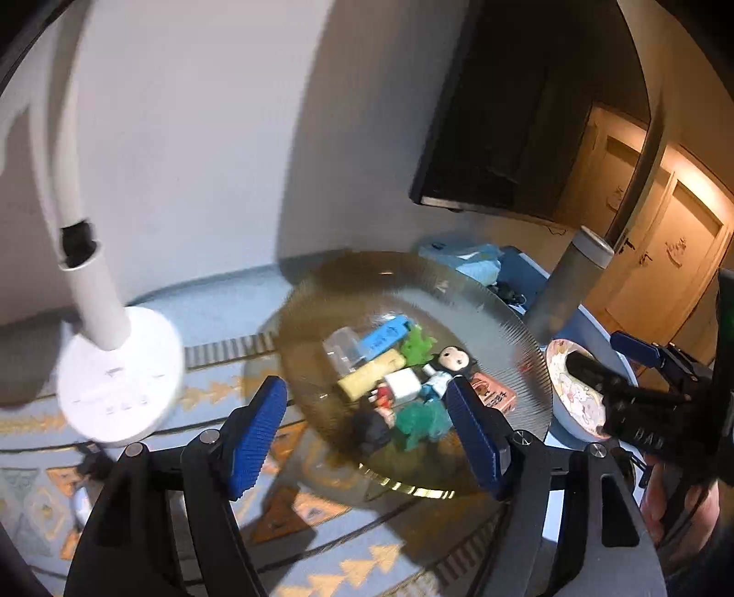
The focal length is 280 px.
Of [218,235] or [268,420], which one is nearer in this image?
[268,420]

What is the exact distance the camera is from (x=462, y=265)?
15.38 inches

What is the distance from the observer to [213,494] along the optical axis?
0.05 metres

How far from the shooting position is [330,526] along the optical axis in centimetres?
16.6

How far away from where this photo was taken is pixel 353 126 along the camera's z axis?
0.26 m

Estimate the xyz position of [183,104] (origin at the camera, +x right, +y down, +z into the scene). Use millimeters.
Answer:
(-157, -177, 159)

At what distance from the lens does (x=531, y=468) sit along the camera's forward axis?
0.188 ft

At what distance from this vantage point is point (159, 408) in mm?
178

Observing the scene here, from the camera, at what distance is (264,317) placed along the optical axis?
0.30 m

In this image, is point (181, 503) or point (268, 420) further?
point (181, 503)

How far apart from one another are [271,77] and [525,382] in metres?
0.40

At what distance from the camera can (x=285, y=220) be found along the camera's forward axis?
0.30 meters

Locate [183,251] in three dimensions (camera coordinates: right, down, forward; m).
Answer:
(-0.198, -0.060, 0.260)

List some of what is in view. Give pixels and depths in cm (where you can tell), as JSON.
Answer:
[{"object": "white desk lamp", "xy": [119, 381]}, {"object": "green toy", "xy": [418, 347], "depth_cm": 30.5}, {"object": "white cube", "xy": [404, 386], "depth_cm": 24.9}, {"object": "ribbed smoked-glass plate", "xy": [500, 331]}, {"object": "blue box", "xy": [383, 340], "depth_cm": 30.2}, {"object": "yellow box", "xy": [369, 374], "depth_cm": 26.3}]

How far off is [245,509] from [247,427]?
151 mm

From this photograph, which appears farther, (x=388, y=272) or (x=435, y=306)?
(x=435, y=306)

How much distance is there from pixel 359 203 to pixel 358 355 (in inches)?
7.41

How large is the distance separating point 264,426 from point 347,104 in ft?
0.96
